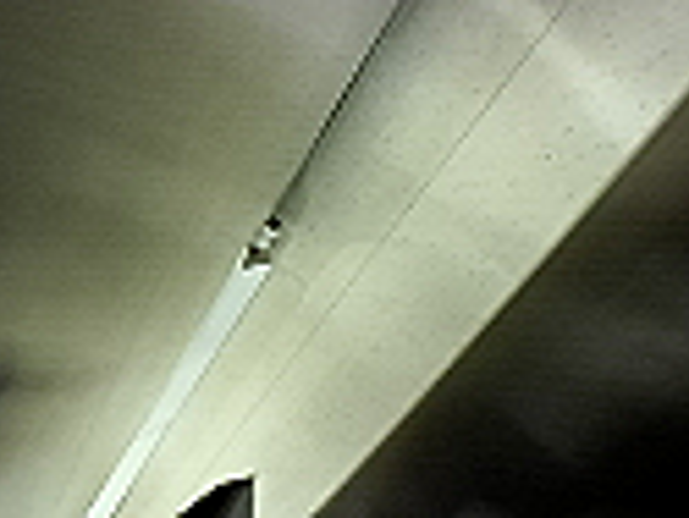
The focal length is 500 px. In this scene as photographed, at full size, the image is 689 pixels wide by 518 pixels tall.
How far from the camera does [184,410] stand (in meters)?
1.004

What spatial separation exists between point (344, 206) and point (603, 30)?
0.424 metres

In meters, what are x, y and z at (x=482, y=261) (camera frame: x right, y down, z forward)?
(0.202, 0.004, 0.734)

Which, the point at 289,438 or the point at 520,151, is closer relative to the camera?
the point at 520,151

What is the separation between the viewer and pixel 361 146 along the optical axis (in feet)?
2.549

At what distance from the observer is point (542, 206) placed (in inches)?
27.14

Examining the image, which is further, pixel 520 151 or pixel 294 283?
pixel 294 283

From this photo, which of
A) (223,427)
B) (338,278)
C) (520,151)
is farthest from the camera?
(223,427)

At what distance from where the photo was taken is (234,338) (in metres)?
0.927

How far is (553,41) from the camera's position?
0.659 m

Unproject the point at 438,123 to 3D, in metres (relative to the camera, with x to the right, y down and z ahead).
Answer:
(0.137, -0.198, 0.730)

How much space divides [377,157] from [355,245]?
0.474ft

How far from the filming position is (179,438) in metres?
1.030

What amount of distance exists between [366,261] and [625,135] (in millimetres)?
399

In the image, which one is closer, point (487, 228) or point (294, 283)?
point (487, 228)

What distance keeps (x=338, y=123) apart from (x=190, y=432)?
0.685 m

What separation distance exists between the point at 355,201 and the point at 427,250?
139mm

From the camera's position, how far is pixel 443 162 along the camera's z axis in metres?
0.735

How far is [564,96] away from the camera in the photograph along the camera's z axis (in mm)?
662

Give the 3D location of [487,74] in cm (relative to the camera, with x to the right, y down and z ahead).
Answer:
(20.0, -25.8, 69.7)

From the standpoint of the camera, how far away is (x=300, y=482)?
3.050ft

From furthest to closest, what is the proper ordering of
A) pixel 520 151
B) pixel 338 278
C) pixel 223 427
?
pixel 223 427 > pixel 338 278 > pixel 520 151

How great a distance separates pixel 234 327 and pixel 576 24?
71.5 cm
